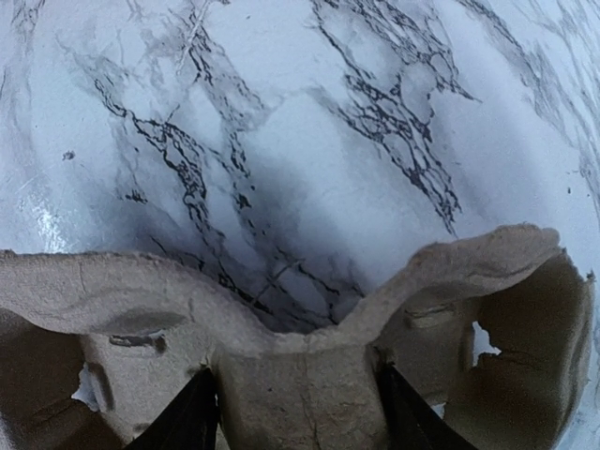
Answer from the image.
Operator: Depth order question: does the brown cardboard cup carrier at <300, 376> come after the point at <252, 96> going away from the camera?
[1] No [2] Yes
Robot: 1
Operator: Depth order question: does the point at <60, 264> come after the point at <63, 172> going away from the camera?
[1] Yes [2] No
Robot: 2
Operator: Can you tell how far the point at <165, 160> is from the camera?
[1] 16.7 cm [2] 10.0 cm [3] 6.0 cm
Robot: 2
Operator: please estimate depth for the point at <339, 31>
[1] 10.7 cm [2] 16.6 cm [3] 6.9 cm
Robot: 1
Operator: What's the z-distance of the point at <487, 400> from the camera?
[1] 4.2 cm [2] 9.0 cm
Robot: 2
Operator: I'd like the distance from the camera to the point at <309, 263>.
[1] 20.6 cm [2] 2.8 cm [3] 10.6 cm [4] 5.4 cm
Robot: 3
